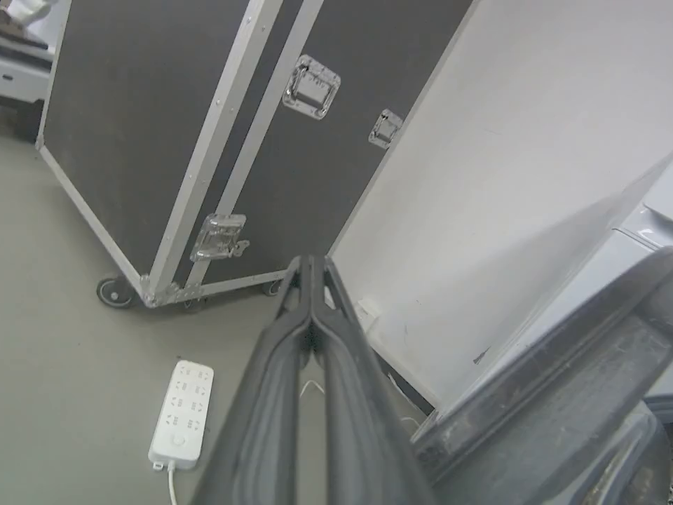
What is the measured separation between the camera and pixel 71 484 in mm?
550

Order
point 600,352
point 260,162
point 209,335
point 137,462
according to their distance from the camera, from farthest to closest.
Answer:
1. point 209,335
2. point 260,162
3. point 137,462
4. point 600,352

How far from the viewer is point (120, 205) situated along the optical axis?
86.9 cm

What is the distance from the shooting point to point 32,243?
0.968 metres

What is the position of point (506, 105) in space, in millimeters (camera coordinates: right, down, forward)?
(559, -484, 1138)

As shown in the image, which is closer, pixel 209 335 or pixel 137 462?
pixel 137 462

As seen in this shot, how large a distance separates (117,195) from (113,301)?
0.297 metres

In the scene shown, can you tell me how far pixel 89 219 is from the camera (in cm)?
97.2

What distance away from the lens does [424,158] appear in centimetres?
125.4

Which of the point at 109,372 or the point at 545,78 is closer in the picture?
the point at 109,372

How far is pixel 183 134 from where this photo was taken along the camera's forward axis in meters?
0.710

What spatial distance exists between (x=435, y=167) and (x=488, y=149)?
0.176 metres

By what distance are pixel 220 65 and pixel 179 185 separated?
0.852 ft

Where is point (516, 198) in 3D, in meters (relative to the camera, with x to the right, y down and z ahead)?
(0.573, -0.173, 1.121)

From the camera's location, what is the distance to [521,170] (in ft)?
3.666

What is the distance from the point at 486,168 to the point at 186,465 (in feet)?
3.852

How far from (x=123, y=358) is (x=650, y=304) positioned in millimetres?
962

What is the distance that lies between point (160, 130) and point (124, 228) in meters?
0.283

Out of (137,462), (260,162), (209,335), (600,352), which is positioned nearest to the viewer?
(600,352)

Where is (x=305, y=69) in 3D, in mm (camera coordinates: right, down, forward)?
(-70, -407, 749)

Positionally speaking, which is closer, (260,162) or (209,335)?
(260,162)

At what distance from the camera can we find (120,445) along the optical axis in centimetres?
64.3

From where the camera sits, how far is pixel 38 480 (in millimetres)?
529
